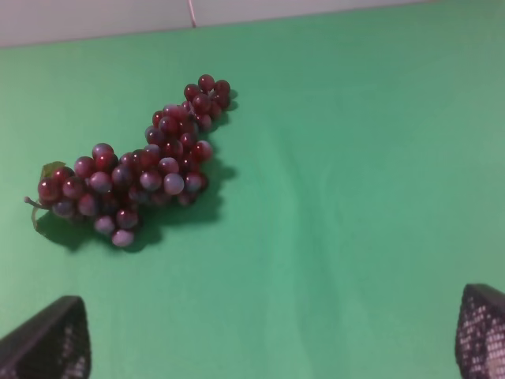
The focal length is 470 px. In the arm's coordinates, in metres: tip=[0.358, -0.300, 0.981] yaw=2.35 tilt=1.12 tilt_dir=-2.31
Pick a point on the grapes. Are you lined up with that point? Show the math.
Grapes: at (146, 170)
Where the gripper would land if lowered vertically: below the picture
Error right in the picture ~ -0.112 m
Error up in the picture ~ 0.231 m
Picture right, in the arm's axes = (cos(yaw), sin(yaw)) = (cos(2.35), sin(2.35)) = (-0.703, 0.711)
Picture up, in the arm's axes = (-sin(yaw), cos(yaw)) = (-0.711, -0.703)
Move = error right * picture right + error up * picture up = -0.112 * (-0.703, 0.711) + 0.231 * (-0.711, -0.703) = (-0.086, -0.242) m
Target = tip + move = (0.358, -0.300) + (-0.086, -0.242) = (0.272, -0.542) m
Distance to move = sqrt((-0.086)**2 + (-0.242)**2) = 0.257 m
Lined up (within 0.02 m)? 0.257 >= 0.02, so no
